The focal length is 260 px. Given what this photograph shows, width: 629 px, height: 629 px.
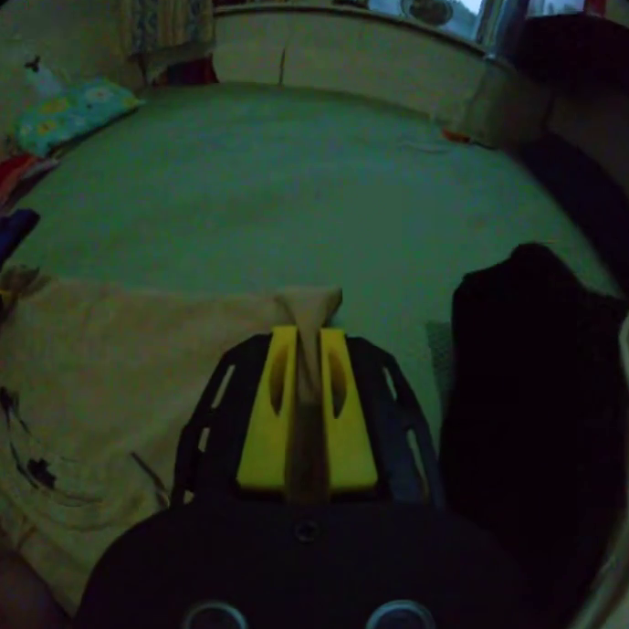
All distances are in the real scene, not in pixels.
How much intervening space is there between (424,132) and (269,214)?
1020 millimetres

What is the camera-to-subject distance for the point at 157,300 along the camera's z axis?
0.32 meters

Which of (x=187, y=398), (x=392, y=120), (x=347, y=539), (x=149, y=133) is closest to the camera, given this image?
(x=347, y=539)

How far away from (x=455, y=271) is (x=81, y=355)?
0.61m

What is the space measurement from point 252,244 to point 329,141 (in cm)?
54.8

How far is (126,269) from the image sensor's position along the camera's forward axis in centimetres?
35.6

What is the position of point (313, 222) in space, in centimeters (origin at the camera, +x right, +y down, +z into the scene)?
(-0.1, -16.4, 44.3)

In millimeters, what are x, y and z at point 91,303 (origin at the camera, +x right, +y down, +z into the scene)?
(-348, -25, 313)

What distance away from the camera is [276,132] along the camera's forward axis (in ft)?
2.37

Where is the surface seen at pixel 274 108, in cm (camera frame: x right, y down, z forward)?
(-17.1, -91.5, 93.2)

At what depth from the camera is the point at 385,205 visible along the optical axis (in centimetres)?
51.3

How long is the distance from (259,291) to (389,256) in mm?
223

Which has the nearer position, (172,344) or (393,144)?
(172,344)

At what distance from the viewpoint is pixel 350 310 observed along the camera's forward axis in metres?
0.34

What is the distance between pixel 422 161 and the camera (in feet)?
2.36

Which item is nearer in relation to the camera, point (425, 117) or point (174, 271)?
point (174, 271)

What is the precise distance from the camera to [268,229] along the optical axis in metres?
0.42

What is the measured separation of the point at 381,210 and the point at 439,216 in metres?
0.14

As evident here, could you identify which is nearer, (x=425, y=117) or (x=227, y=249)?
(x=227, y=249)

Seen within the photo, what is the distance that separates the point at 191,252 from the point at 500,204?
849mm

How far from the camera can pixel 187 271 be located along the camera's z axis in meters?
0.36

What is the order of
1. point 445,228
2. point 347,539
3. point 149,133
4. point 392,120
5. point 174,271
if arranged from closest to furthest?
point 347,539
point 174,271
point 445,228
point 149,133
point 392,120

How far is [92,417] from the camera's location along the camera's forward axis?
227 millimetres
